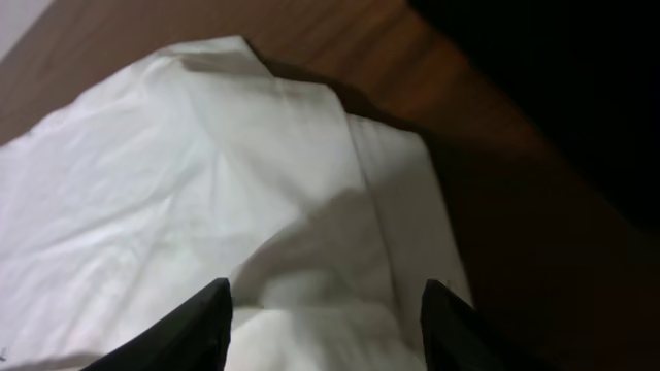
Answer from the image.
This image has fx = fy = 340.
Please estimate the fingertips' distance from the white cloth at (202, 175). About 11.0 cm.
